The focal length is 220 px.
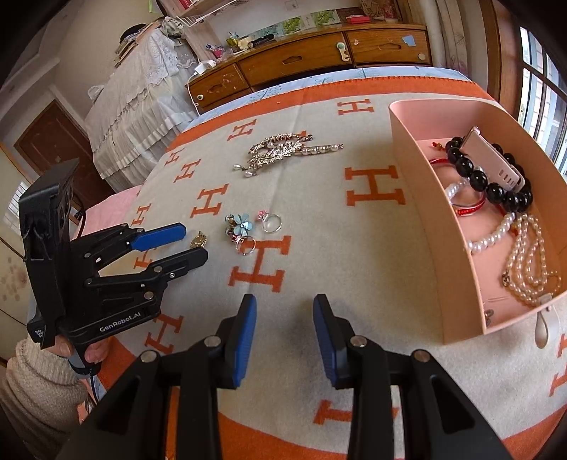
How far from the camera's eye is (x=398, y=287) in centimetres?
11.5

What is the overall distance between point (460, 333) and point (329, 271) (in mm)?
90

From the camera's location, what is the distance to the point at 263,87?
2.762ft

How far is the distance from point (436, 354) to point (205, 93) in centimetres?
126.0

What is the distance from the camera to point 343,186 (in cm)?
16.9

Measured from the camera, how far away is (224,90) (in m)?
0.857

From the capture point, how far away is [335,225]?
15.3 cm

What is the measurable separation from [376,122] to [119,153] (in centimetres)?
185.5

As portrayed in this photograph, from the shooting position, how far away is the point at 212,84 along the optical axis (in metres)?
0.827

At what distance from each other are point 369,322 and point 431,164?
13.4 cm

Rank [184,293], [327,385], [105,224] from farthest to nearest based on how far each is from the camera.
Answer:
[105,224]
[184,293]
[327,385]

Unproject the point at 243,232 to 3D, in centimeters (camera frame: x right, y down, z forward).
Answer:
(-3.3, -0.9, 17.7)

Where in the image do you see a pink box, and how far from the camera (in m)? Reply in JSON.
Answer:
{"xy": [418, 198], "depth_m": 0.125}

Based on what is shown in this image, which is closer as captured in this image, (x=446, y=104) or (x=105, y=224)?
(x=446, y=104)

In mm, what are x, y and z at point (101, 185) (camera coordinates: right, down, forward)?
(-2044, -662, 1723)

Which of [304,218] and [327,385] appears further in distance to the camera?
[304,218]

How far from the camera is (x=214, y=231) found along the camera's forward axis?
0.662 ft

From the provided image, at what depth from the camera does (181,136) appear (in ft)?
1.440
